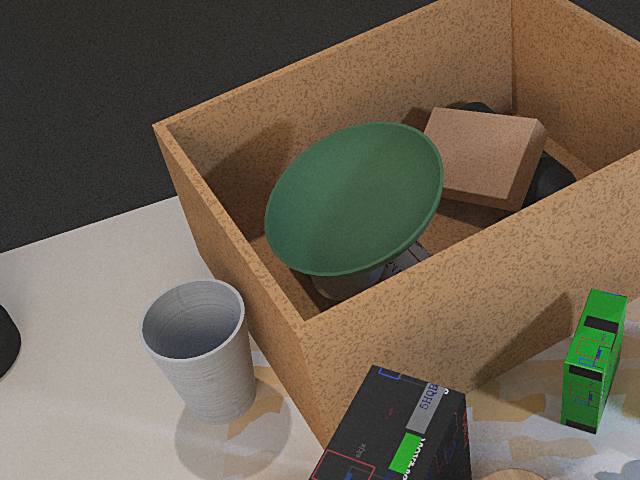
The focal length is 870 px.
**distance from the box at (x=593, y=360) to the cup at (x=196, y=332)?**
13.1 in

**Compare the bowl at (x=355, y=200) with the box at (x=593, y=360): which one is closer to the camera?**
the box

**What distance separates the cup at (x=196, y=332) from the camera?**
30.2 in

